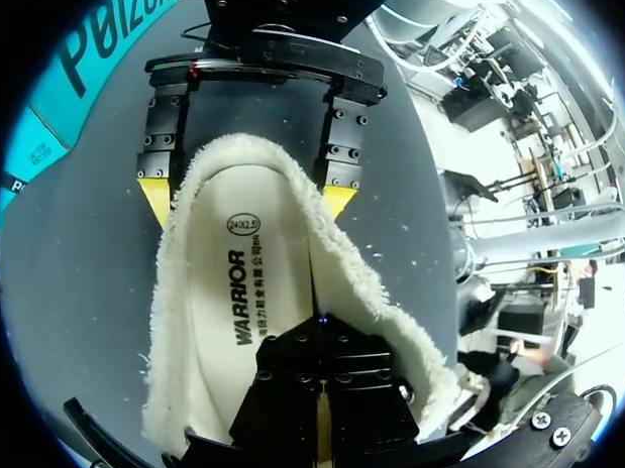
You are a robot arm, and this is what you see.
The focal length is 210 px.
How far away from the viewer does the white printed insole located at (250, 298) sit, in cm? About 10.5 cm.
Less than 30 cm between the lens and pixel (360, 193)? yes
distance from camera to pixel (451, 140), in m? Around 1.489 m.
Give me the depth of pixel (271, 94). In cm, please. I'd estimate 15.5 cm.
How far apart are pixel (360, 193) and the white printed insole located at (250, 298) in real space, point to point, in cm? Looks like 11.3 cm.
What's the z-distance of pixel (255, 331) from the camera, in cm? 10.3 cm or so.
